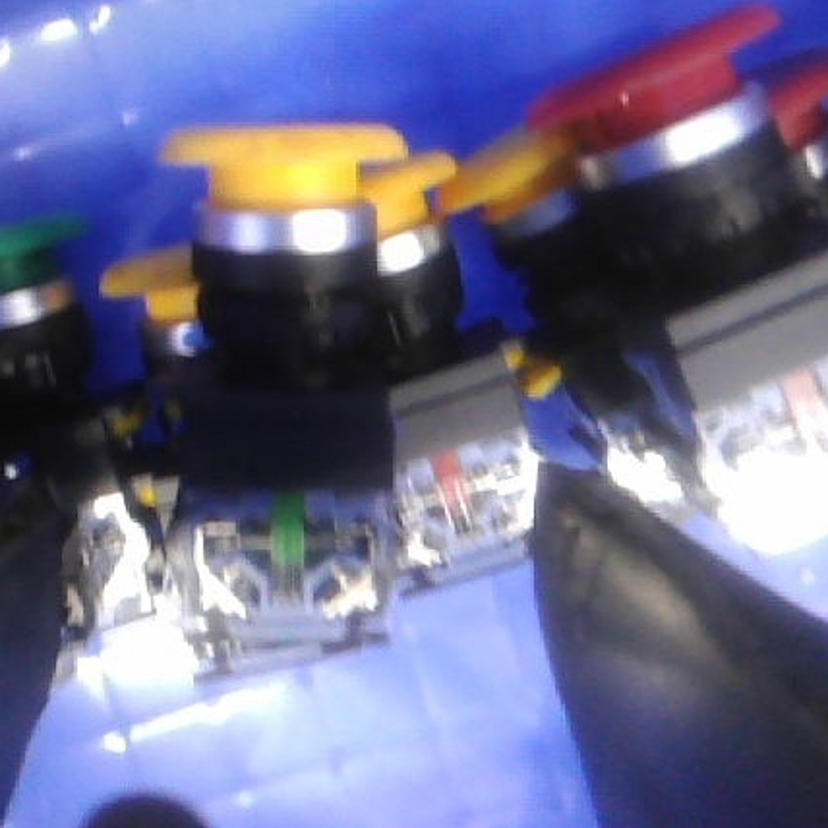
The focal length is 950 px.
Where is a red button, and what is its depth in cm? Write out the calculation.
Pixel: (681, 74)
Edges: (646, 49), (678, 119)
Size in the image = √((678 - 646)² + (119 - 49)²) = 77 px
Real size ≈ 1.1 cm
Distance from the camera = focal length · real size / size in the image = 950 · 1.1 / 77 = 13.6 cm
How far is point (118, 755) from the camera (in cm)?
21.1
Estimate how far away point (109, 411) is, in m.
0.176
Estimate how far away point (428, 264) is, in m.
0.171
